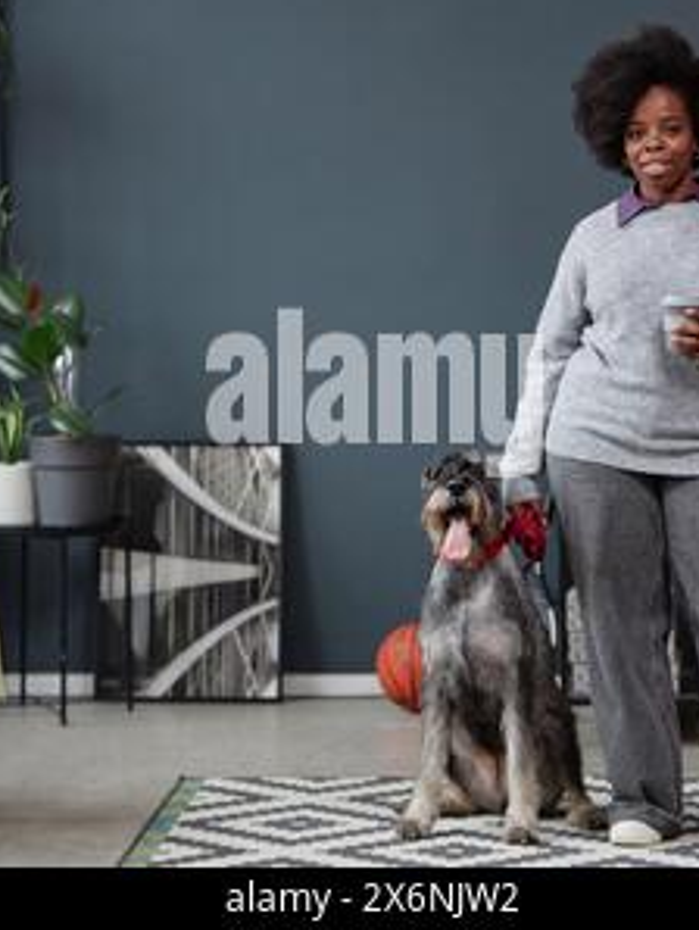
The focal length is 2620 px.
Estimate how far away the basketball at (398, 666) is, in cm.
665.2
